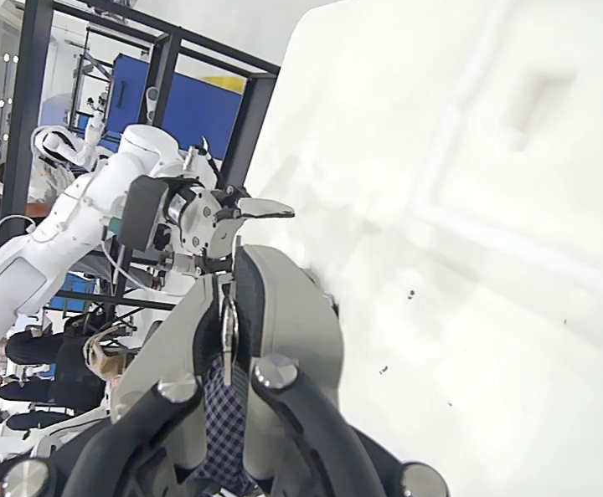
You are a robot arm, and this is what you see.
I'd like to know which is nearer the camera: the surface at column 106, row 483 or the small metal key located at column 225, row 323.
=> surface at column 106, row 483
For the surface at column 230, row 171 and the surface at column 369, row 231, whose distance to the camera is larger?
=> surface at column 230, row 171
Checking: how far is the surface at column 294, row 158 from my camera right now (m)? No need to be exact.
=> 0.65
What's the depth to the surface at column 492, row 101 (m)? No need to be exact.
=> 0.34
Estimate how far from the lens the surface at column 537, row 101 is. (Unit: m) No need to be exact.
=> 0.31
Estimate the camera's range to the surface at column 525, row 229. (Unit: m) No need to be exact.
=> 0.30
